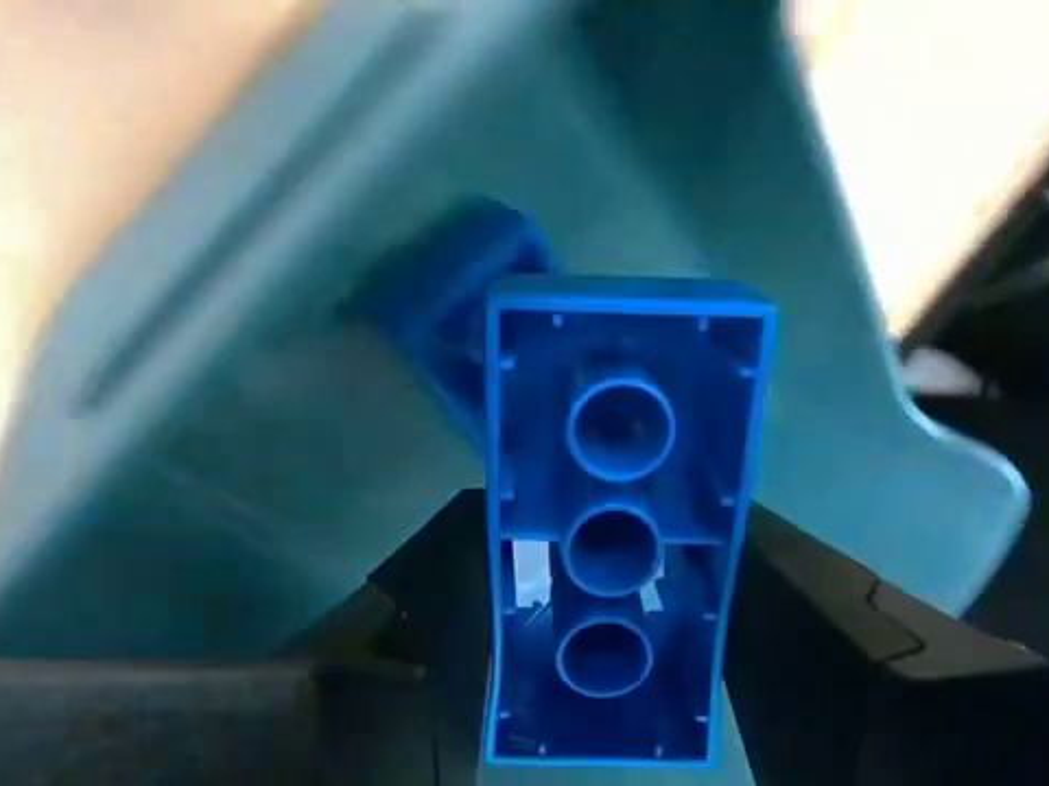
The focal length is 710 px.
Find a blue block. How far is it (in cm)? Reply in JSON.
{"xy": [628, 356], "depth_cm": 7.8}
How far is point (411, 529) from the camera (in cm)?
17.4
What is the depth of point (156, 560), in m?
0.138
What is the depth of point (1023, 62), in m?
0.226
